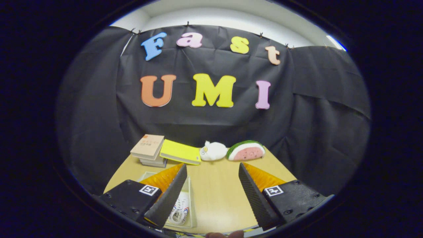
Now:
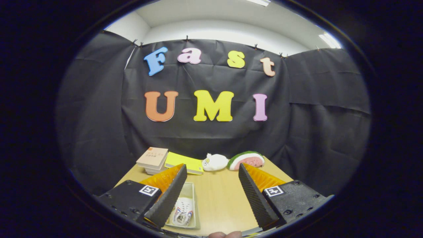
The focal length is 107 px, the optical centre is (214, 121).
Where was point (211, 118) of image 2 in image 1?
[211, 103]
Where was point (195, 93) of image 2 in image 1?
[194, 76]
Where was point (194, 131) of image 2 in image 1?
[192, 117]
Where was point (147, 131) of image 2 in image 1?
[142, 117]
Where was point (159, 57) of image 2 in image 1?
[157, 41]
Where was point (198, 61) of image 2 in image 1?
[199, 45]
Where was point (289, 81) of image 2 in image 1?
[293, 71]
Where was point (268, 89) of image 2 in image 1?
[272, 77]
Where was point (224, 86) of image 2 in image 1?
[225, 71]
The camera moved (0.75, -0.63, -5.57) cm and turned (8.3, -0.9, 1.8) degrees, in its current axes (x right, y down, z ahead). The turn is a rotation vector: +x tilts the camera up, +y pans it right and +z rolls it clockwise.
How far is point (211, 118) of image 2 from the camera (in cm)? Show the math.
Same point in image 1: (211, 103)
Lens distortion: small
With the camera's turn undone = (211, 103) rotated by (-8.3, 0.9, -1.8) degrees = (212, 119)
Disparity in x = 212 - 211 = 1 px, too small to triangulate
Depth by eye: about 91.3 cm
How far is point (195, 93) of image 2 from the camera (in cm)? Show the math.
Same point in image 1: (194, 76)
Lens distortion: too large to triangulate
Depth by eye: about 86.9 cm
